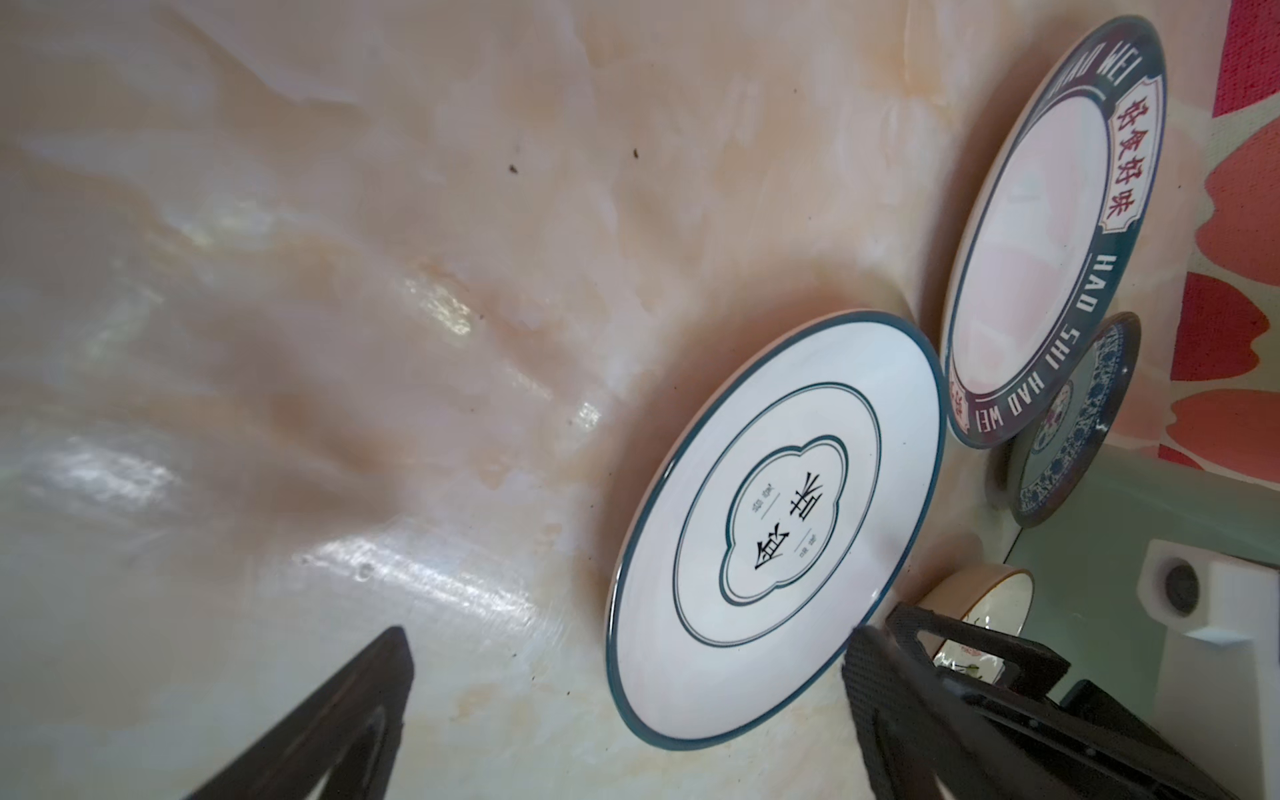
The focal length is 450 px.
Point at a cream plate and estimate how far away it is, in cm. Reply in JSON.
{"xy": [780, 515], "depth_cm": 18.7}
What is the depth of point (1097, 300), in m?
0.262
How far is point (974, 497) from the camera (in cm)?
30.6
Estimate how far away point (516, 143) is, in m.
0.100
